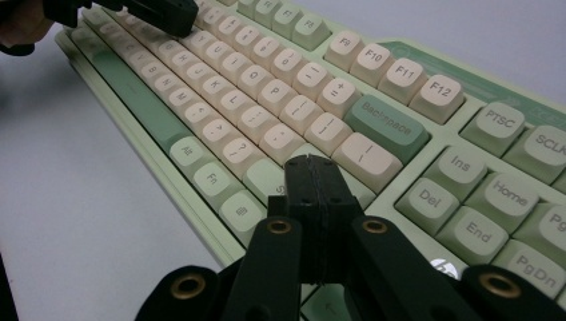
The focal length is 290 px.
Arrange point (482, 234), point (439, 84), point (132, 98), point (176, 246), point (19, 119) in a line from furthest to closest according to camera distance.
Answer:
point (19, 119), point (132, 98), point (176, 246), point (439, 84), point (482, 234)

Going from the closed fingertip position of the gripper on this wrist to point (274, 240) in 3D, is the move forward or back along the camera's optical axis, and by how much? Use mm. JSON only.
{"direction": "back", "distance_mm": 47}

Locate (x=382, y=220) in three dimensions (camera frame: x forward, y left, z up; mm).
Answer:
(71, -24, -15)

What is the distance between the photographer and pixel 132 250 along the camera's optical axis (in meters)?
0.156

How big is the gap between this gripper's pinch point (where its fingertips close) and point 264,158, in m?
0.033

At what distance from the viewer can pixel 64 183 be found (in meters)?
0.189

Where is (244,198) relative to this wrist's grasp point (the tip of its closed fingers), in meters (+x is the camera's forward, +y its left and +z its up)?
(0.018, 0.026, -0.011)

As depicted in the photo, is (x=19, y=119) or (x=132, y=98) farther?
(x=19, y=119)

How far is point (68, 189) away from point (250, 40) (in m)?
0.150

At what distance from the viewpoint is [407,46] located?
0.160 metres

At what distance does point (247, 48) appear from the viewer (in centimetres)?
18.0

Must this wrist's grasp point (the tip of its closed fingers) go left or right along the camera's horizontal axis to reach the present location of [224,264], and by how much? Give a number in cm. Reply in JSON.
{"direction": "left", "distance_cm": 3.3}

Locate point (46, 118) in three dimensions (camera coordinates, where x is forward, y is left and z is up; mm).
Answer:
(227, 186, 33)

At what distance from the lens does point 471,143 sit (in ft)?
0.415

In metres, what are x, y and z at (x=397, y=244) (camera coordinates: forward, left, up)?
(0.062, -0.025, -0.018)

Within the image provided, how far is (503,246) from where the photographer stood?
0.103 m

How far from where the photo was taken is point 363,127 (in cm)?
13.5

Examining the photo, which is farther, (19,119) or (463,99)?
(19,119)

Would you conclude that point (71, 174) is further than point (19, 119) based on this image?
No

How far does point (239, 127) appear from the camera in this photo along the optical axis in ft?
0.510

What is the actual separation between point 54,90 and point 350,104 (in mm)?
251

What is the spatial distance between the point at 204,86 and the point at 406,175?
4.73 inches

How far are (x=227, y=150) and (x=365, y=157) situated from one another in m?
0.066

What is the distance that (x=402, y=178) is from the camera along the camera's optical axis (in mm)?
125

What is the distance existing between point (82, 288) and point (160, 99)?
0.112 m

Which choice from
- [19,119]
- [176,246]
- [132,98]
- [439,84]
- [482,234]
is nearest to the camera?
[482,234]
